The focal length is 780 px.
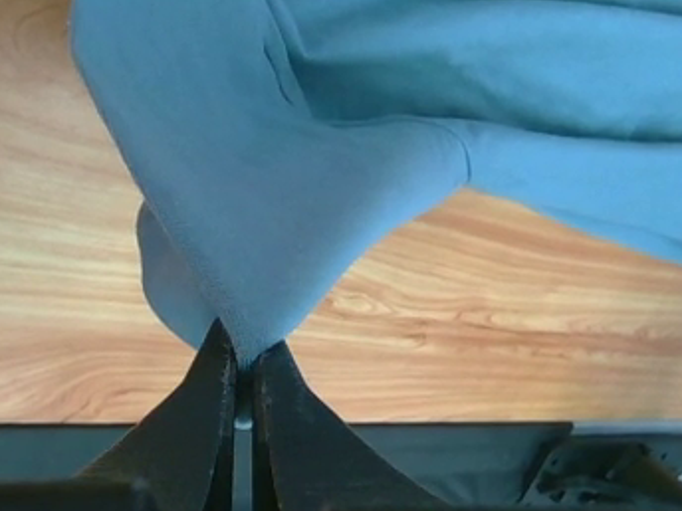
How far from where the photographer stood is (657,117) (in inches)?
16.48

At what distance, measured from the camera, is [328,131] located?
0.996 ft

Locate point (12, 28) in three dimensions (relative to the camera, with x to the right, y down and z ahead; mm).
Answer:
(-109, -76, 244)

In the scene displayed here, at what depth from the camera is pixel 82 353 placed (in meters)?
0.321

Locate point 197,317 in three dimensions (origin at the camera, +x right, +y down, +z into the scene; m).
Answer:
(-0.029, 0.013, 0.155)

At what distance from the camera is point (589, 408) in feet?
1.877

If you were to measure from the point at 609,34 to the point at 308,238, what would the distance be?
0.780 ft

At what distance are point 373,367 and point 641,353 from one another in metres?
0.240

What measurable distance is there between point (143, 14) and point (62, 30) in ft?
0.195

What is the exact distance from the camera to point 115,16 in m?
0.201

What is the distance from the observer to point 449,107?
1.141 feet

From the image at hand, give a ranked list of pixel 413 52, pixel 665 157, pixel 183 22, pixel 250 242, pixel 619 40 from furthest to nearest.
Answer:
pixel 665 157 → pixel 619 40 → pixel 413 52 → pixel 183 22 → pixel 250 242

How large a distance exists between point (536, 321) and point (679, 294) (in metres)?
0.135

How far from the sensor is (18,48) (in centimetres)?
24.8

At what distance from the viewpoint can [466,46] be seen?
0.329 m

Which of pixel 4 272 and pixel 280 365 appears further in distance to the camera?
pixel 4 272

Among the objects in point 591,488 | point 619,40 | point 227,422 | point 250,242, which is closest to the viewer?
point 227,422

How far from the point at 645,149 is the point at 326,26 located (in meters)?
0.206

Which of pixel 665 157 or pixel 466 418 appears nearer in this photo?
pixel 665 157

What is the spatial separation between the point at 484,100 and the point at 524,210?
3.65 inches

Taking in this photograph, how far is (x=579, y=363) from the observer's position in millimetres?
535

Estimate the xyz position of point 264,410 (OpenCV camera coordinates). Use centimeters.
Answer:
(-1.0, 2.0, 9.9)

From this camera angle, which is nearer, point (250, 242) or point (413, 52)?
point (250, 242)
